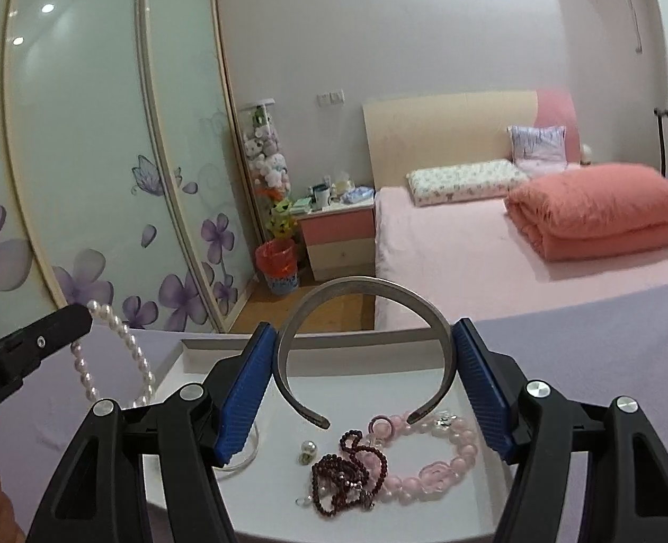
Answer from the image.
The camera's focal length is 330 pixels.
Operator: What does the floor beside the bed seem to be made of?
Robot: It seems to be made of wood or a wood-look material.
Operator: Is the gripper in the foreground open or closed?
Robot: Open, around a bangle
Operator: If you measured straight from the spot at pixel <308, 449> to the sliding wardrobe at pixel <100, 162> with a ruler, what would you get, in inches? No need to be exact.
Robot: 50 inches
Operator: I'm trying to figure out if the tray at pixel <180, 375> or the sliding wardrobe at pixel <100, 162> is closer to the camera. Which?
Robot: the tray
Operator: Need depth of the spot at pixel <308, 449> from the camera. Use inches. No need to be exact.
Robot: 9 inches
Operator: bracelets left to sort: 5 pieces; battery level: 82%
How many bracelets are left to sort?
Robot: 5 pieces
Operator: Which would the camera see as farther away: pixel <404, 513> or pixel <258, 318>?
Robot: pixel <258, 318>
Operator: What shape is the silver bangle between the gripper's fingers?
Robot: It is a curved, open ring with a gap at the bottom.
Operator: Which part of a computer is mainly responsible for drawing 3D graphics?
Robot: The graphics card (GPU)
